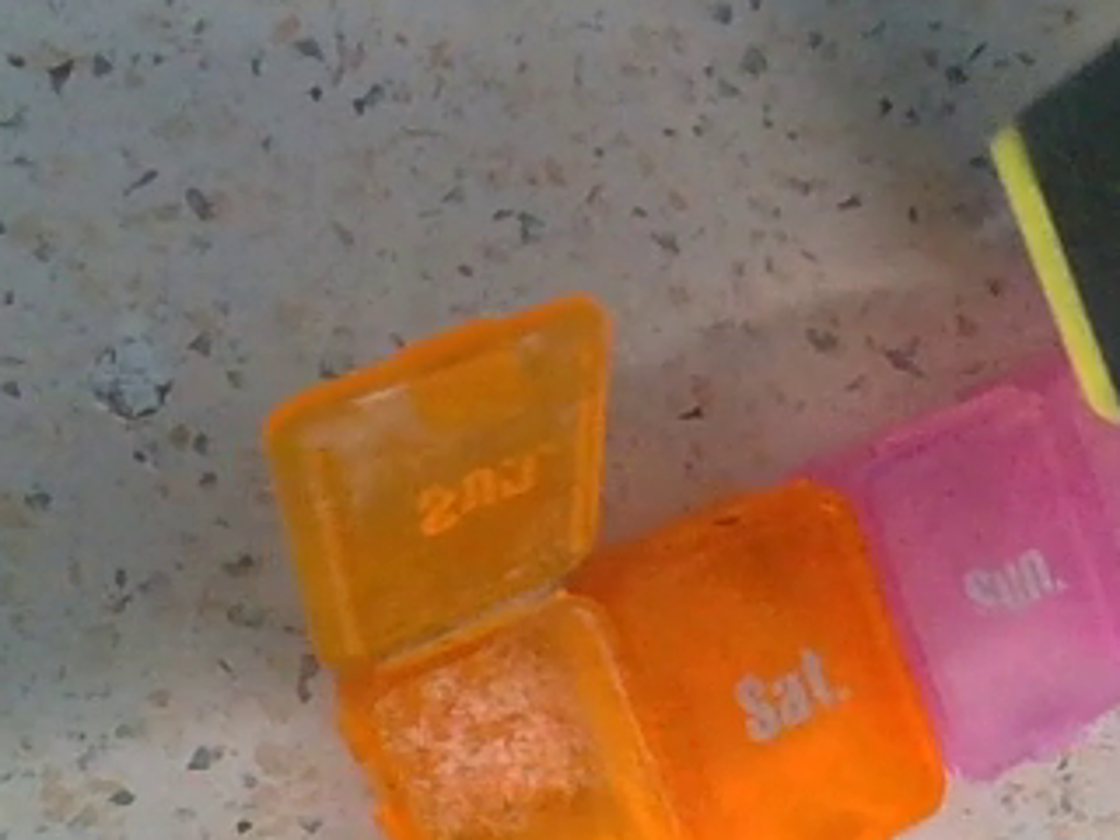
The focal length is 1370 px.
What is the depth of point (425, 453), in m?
0.130
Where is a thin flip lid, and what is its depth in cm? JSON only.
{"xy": [446, 481], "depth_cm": 13.2}
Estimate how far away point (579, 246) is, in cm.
16.0
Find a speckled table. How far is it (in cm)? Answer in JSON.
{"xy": [12, 68], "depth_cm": 13.9}
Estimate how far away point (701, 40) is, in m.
0.165
